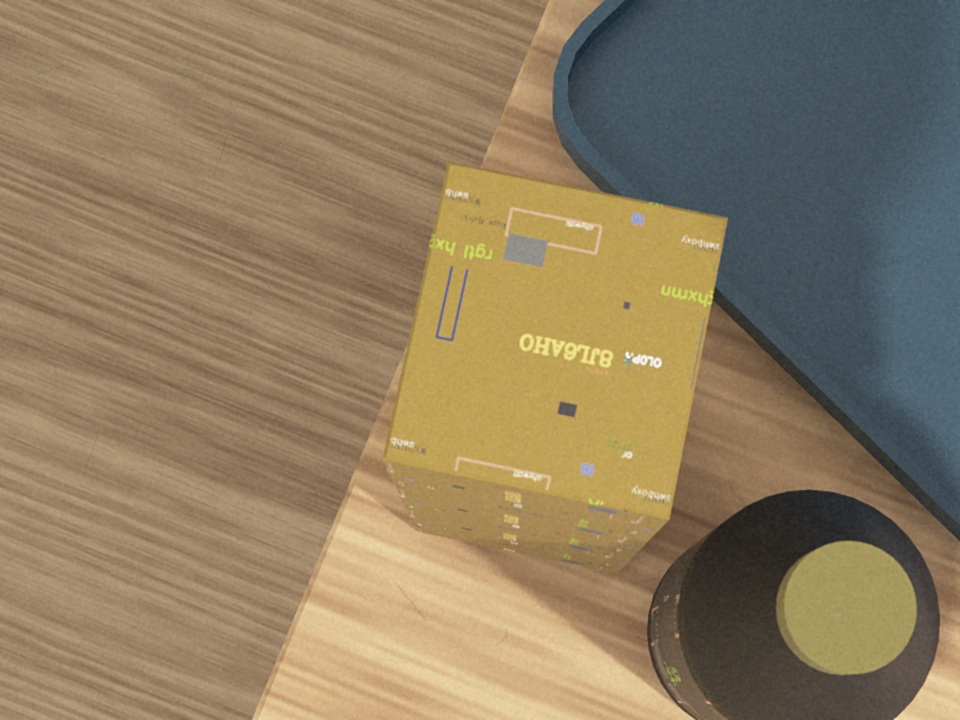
1. What depth does the camera see the spot at (885, 688) at? Report lengths in millimeters.
477 mm.
2. Depth reading at the spot at (758, 484)? Report lengths in millimeters.
629 mm.
3. i need the depth for the box seen at (551, 367)
Report lengths in millimeters.
438 mm.
4. Need to know the nearer one: the bottle seen at (796, 615) or the spot at (954, 0).
The bottle seen at (796, 615).
5. What's the depth of the spot at (665, 600) in this frame? Report lengths in millimeters.
562 mm.
6. What's the distance to the spot at (438, 609) from the camera position? Report lengths in millimeters.
623 mm.
7. What's the depth of the spot at (916, 101) in this frame? Report lengths in millimeters.
647 mm.
